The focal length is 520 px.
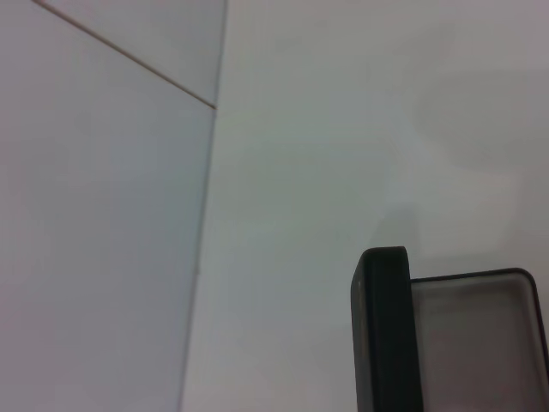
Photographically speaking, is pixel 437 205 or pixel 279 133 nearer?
pixel 437 205

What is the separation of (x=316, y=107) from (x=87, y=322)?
0.21 m

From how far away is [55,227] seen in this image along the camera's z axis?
0.32 m

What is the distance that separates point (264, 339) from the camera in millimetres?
347

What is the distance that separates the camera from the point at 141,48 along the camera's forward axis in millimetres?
377

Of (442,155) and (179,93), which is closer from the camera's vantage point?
(442,155)

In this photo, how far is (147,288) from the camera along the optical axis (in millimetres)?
364

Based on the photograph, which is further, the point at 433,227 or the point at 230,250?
the point at 230,250

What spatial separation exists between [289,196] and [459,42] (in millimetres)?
144

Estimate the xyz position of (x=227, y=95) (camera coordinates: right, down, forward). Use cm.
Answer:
(-3.4, -9.3, 43.3)

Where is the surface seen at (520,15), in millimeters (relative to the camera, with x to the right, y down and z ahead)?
(140, -108, 293)

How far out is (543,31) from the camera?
0.28 metres

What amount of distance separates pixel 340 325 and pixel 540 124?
0.16m

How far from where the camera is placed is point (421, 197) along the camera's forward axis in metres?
0.30

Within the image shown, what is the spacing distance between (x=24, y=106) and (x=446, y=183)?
24.7 cm

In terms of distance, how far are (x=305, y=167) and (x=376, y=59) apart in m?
0.09

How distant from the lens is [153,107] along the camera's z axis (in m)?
0.38

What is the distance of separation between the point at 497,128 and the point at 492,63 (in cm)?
4.0

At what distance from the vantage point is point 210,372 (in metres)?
0.37

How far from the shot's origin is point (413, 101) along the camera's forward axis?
322mm

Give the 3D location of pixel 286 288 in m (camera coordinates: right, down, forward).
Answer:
(0.011, 0.054, 0.347)
